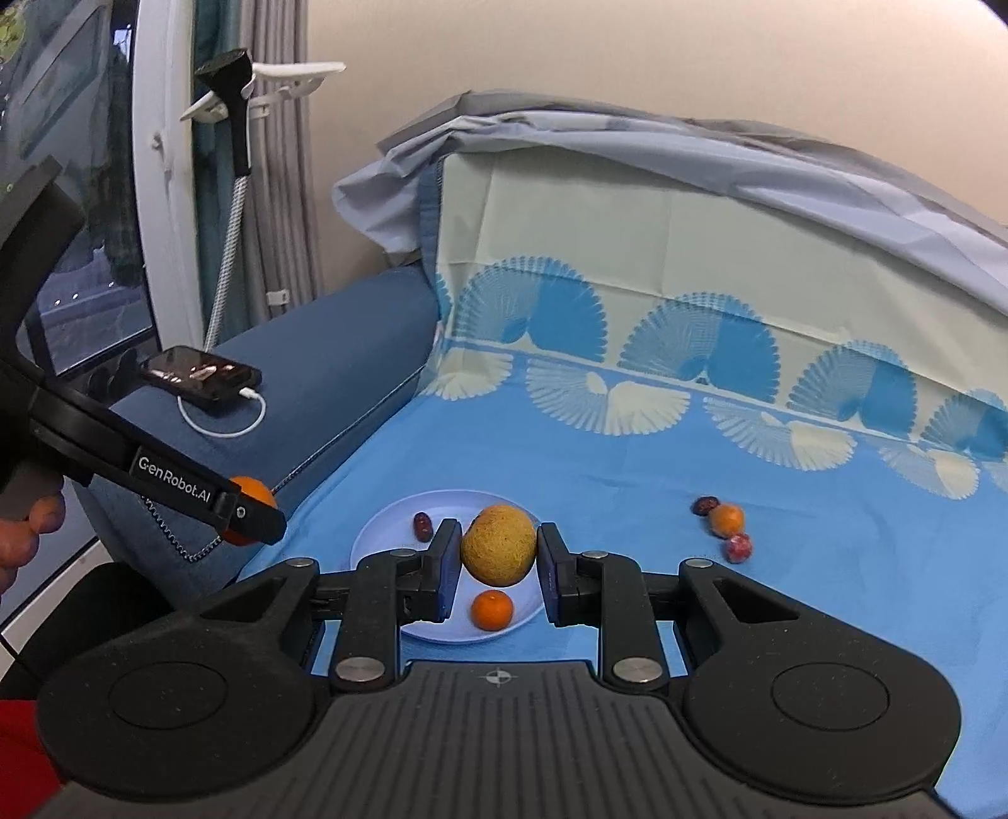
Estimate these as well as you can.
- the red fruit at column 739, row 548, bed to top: 2.5 centimetres.
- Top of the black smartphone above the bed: 19.8 centimetres.
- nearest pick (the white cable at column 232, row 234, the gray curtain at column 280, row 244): The white cable.
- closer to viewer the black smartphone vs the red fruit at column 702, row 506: The black smartphone.
